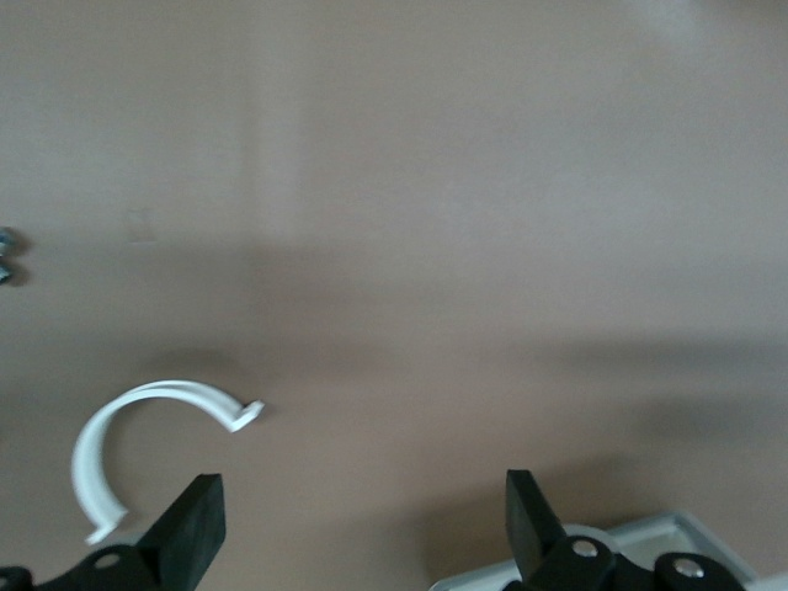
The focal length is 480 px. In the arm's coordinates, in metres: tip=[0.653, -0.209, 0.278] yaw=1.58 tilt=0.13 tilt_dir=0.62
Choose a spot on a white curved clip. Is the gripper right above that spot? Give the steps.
White curved clip: pixel (102, 507)
Spot straight below the gripper: (364, 310)
Offset right in the image ≈ -0.250 m
Offset up in the image ≈ -0.174 m
Image right, in the arm's axes = (cos(yaw), sin(yaw)) = (cos(1.58), sin(1.58)) = (-0.009, 1.000)
Image up, in the arm's axes = (-sin(yaw), cos(yaw)) = (-1.000, -0.009)
Move = offset right × image right + offset up × image up = -0.250 × (-0.009, 1.000) + (-0.174) × (-1.000, -0.009) = (0.176, -0.248) m
Goal = tip + move = (0.653, -0.209) + (0.176, -0.248) = (0.829, -0.457) m
Length of the move = √(0.176² + (-0.248)²) = 0.304 m
Lined up (within 0.02 m)? 0.304 ≥ 0.02, so no
